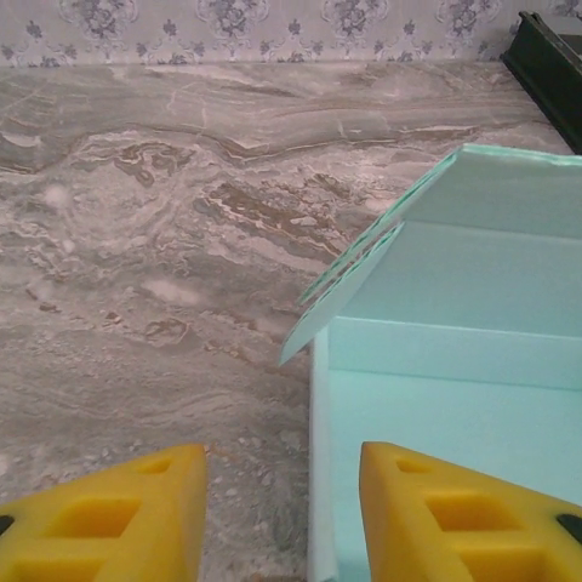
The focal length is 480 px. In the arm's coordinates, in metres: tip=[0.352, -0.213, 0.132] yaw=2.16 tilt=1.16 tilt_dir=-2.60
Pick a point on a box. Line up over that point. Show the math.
Box: pixel (534, 363)
Spot straight below the gripper: (251, 581)
Gap right in the image ≈ 0.122 m
Gap up in the image ≈ 0.082 m
Image right, in the arm's axes = (cos(yaw), sin(yaw)) = (cos(2.16), sin(2.16)) = (-0.556, 0.831)
Image up, in the arm's axes = (-sin(yaw), cos(yaw)) = (-0.831, -0.556)
Move = gap right × image right + gap up × image up = 0.122 × (-0.556, 0.831) + 0.082 × (-0.831, -0.556) = (-0.136, 0.056) m
Goal = tip + move = (0.352, -0.213) + (-0.136, 0.056) = (0.216, -0.157) m
Distance to move = √((-0.136)² + 0.056²) = 0.147 m
Already lined up (within 0.02 m)? 0.147 ≥ 0.02, so no
